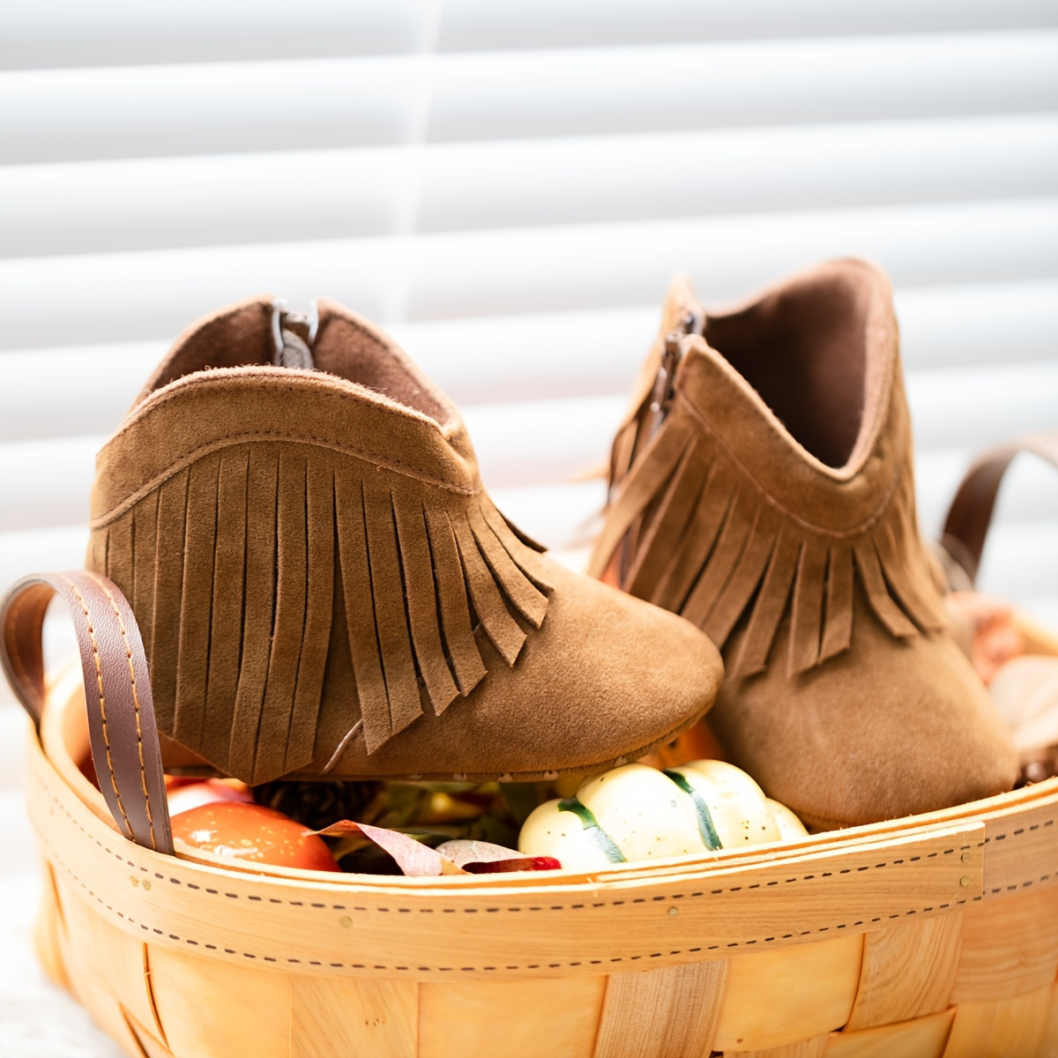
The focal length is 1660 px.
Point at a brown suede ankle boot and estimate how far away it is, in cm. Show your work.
Pixel: (359, 577)
Opposite edges: (122, 425), (642, 751)
Apparent size = sqrt((642 - 122)^2 + (751 - 425)^2) = 614 px
Physical size ≈ 11.8 cm
Distance from the camera = focal length * physical size / apparent size = 1660 * 11.8 / 614 = 31.9 cm
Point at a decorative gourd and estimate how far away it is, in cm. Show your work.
Pixel: (656, 815)
Opposite edges: (520, 832), (792, 811)
Apparent size = sqrt((792 - 520)^2 + (832 - 811)^2) = 273 px
Physical size ≈ 5.3 cm
Distance from the camera = focal length * physical size / apparent size = 1660 * 5.3 / 273 = 32.2 cm
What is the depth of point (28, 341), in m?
0.41
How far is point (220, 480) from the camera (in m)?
0.31
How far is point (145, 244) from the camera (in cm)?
41.5
